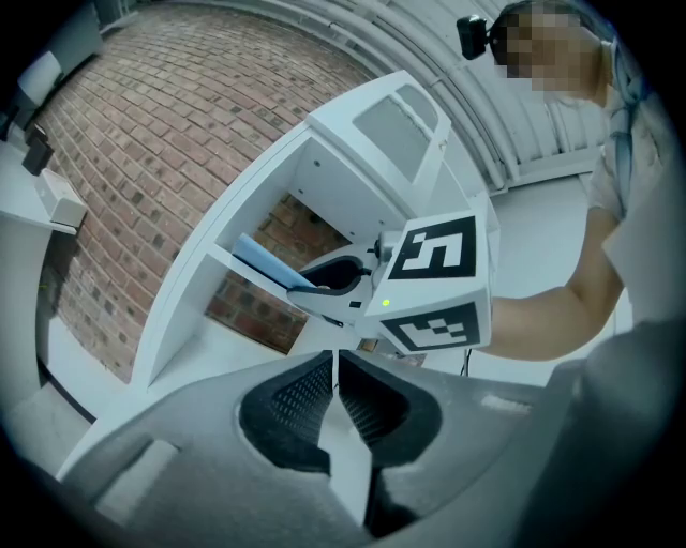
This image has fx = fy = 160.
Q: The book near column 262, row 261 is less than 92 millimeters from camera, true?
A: nope
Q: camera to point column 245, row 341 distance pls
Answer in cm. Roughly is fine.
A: I'd estimate 38 centimeters.
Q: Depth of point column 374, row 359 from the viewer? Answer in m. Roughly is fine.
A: Maybe 0.09 meters.
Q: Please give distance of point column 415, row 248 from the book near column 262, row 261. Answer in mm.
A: About 148 millimeters, straight-line.
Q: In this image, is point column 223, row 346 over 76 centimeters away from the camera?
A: nope
